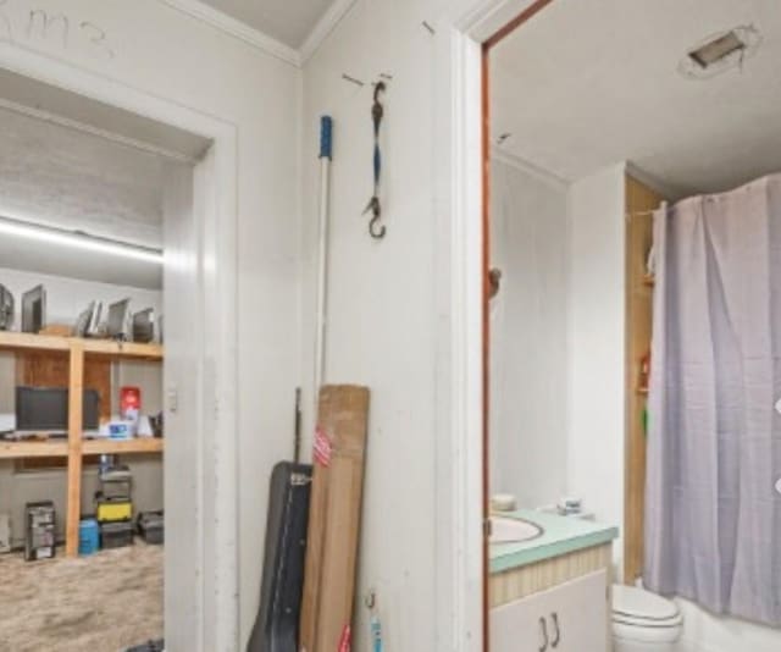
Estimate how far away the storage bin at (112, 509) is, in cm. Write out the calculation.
Edges: (96, 511), (133, 509)
Real span ~ 31.0 cm
Span in pixels = sqrt((133 - 96)**2 + (511 - 509)**2) = 37 px
Focal length ~ 550 px
Distance from the camera = focal length * real span / span in pixels = 550 * 31.0 / 37 = 460.8 cm
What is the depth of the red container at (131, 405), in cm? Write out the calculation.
Edges: (130, 385), (130, 420)
Real span ~ 33.1 cm
Span in pixels = 420 - 385 = 35 px
Distance from the camera = focal length * real span / span in pixels = 550 * 33.1 / 35 = 520.1 cm
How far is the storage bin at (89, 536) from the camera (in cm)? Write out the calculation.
Edges: (89, 517), (89, 555)
Real span ~ 30.2 cm
Span in pixels = 555 - 517 = 38 px
Distance from the camera = focal length * real span / span in pixels = 550 * 30.2 / 38 = 437.1 cm
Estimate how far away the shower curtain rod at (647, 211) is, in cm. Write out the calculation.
Edges: (626, 213), (667, 203)
Real span ~ 20.9 cm
Span in pixels = sqrt((667 - 626)**2 + (213 - 203)**2) = 42 px
Distance from the camera = focal length * real span / span in pixels = 550 * 20.9 / 42 = 273.7 cm
